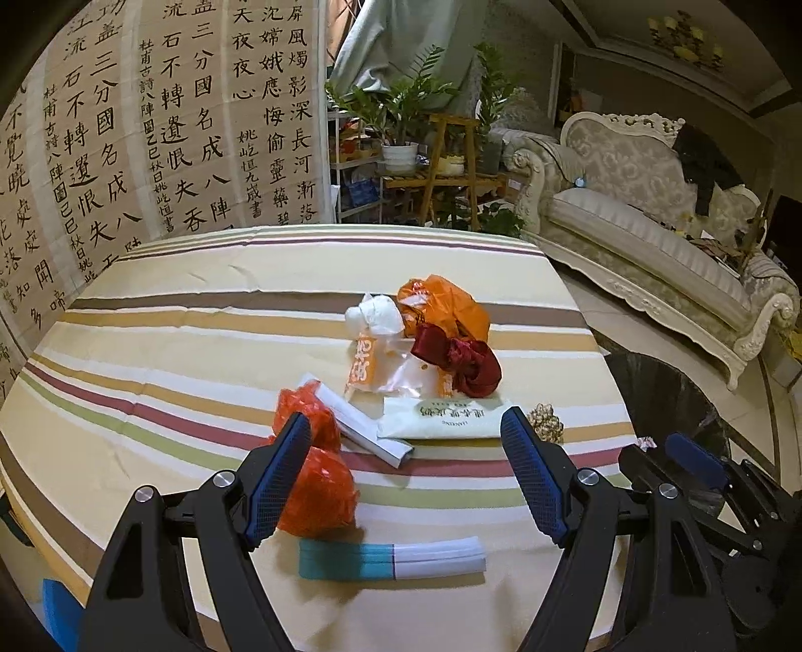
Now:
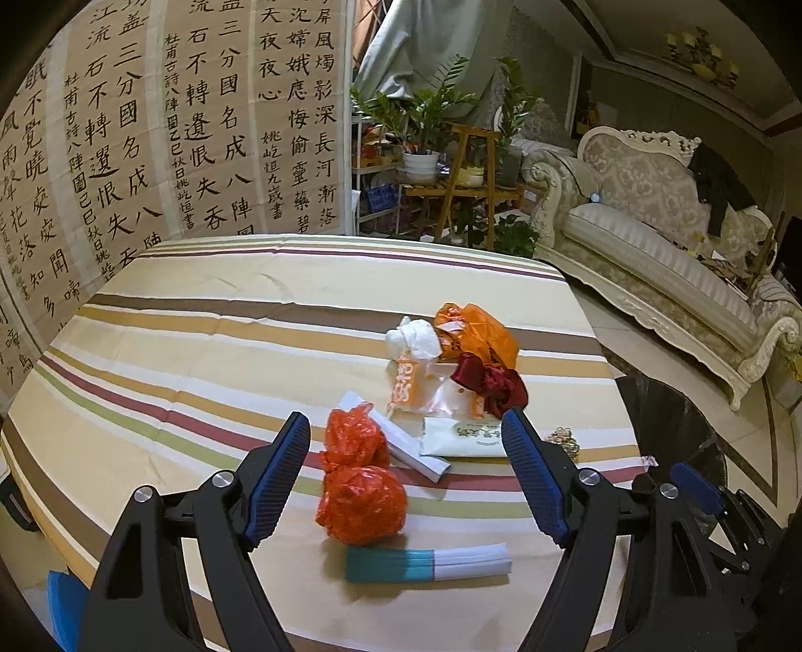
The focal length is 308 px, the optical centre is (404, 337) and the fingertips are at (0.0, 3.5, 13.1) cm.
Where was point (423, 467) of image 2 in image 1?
[382, 451]
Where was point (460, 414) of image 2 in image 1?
[425, 393]
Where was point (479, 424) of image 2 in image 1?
[446, 402]
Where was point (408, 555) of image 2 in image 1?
[363, 550]
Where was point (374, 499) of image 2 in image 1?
[312, 484]
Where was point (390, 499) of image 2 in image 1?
[327, 484]
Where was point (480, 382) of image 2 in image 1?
[444, 355]
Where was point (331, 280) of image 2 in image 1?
[297, 266]
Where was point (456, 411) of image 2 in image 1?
[420, 389]
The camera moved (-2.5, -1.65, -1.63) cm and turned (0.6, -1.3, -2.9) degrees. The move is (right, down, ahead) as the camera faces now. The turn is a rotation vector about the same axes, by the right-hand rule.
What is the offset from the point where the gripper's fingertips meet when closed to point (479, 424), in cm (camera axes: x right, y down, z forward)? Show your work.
Same point in image 1: (446, 402)
Lens distortion: too large to triangulate
Estimated depth ≈ 21.1 cm
Right of the camera ≈ 5.4 cm
Down from the camera ≈ 6.2 cm
Offset = (right, down, depth) − fingertips = (5.4, 6.2, 21.1) − (0.0, 3.5, 13.1) = (5.4, 2.7, 8.0) cm
Between the fingers? no
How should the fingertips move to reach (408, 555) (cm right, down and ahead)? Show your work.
Same point in image 1: (363, 550)
Lens distortion: too large to triangulate
Estimated depth ≈ 14.3 cm
Right of the camera ≈ 0.2 cm
Down from the camera ≈ 12.4 cm
Offset = (right, down, depth) − fingertips = (0.2, 12.4, 14.3) − (0.0, 3.5, 13.1) = (0.2, 8.9, 1.2) cm
Between the fingers? no
